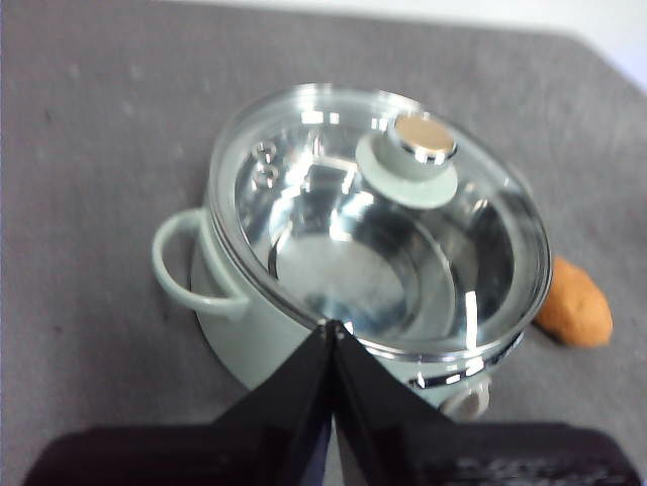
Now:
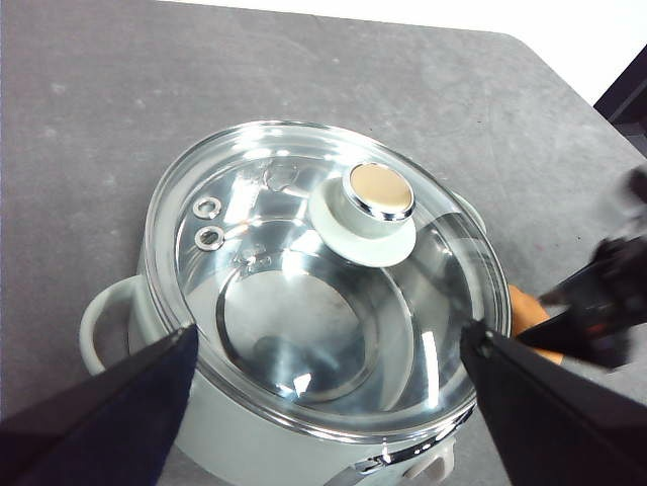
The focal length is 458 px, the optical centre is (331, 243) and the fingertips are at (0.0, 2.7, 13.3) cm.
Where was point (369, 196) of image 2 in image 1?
[413, 140]
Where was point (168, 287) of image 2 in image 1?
[229, 219]
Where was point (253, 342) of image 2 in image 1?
[303, 289]
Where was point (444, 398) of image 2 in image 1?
[481, 333]
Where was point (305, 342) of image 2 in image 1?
[350, 294]
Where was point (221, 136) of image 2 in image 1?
[279, 94]
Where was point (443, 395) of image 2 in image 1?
[480, 330]
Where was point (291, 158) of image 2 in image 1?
[341, 123]
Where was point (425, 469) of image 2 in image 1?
[458, 404]
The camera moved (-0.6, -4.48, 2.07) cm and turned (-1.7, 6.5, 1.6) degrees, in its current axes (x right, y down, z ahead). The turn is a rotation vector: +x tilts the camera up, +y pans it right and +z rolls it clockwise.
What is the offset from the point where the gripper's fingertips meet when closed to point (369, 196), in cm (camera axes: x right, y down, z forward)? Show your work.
In image 1: (413, 140)
Lens distortion: small
Corrected for the turn = (413, 140) rotated by (1.7, -6.5, -1.6) degrees = (358, 126)
Disparity in y = 126 - 196 = -70 px
Pixels from centre = 126 - 243 = -117 px
Depth = (focal length * move down - pixels from centre * move ahead) / disparity = (458 * (-4.48) - (-117) * 2.07) / (-70) = (-2051.84 - (-242.19)) / (-70) = -1809.65 / (-70) = 25.9 cm
Right of the camera = (x - centre x) * depth / focal length = (369 - 331) * 25.9 / 458 = 2.1 cm
Down from the camera = (y - centre y) * depth / focal length = (196 - 243) * 25.9 / 458 = -2.7 cm
From the fingertips = (right, down, depth) - fingertips = (2.1, -2.7, 25.9) - (0.0, 2.7, 13.3) = (2.1, -5.4, 12.6) cm
Between the fingers? no
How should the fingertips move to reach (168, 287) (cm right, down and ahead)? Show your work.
In image 1: (229, 219)
Lens distortion: small
Corrected for the turn = (229, 219) rotated by (1.7, -6.5, -1.6) degrees = (172, 208)
Disparity in y = 208 - 287 = -79 px
Pixels from centre = 208 - 243 = -35 px
Depth = (focal length * move down - pixels from centre * move ahead) / disparity = (458 * (-4.48) - (-35) * 2.07) / (-79) = (-2051.84 - (-72.45)) / (-79) = -1979.39 / (-79) = 25.1 cm
Right of the camera = (x - centre x) * depth / focal length = (168 - 331) * 25.1 / 458 = -8.9 cm
Down from the camera = (y - centre y) * depth / focal length = (287 - 243) * 25.1 / 458 = 2.4 cm
From the fingertips = (right, down, depth) - fingertips = (-8.9, 2.4, 25.1) - (0.0, 2.7, 13.3) = (-8.9, -0.3, 11.8) cm
Between the fingers? no
